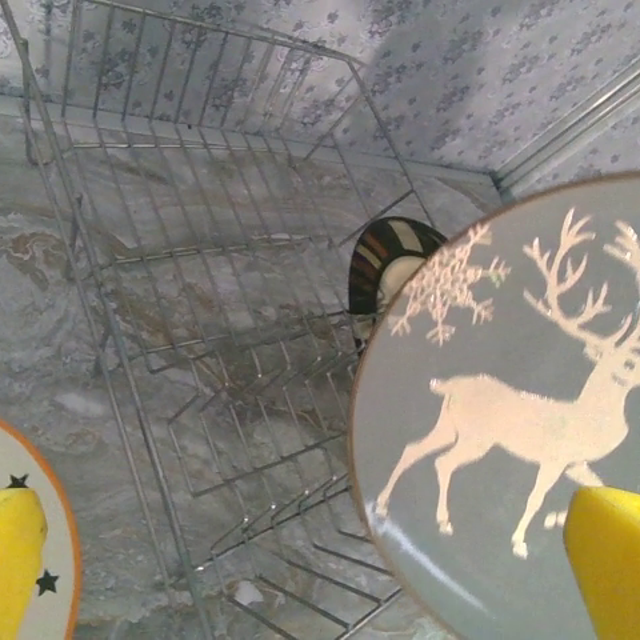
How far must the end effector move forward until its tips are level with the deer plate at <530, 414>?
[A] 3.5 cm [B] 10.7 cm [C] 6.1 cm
B
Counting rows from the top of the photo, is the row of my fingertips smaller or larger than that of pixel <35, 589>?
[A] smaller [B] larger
A
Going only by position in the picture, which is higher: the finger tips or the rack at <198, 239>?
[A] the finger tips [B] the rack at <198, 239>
B
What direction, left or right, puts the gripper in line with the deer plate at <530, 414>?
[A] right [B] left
A
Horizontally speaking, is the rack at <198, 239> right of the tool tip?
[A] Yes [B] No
B
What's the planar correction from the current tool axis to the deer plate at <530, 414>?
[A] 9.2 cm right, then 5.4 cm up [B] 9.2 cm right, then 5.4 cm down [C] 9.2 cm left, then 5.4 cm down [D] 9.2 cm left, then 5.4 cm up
B
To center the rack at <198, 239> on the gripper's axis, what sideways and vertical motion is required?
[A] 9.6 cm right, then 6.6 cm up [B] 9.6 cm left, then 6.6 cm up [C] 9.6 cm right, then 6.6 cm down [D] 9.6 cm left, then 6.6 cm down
D
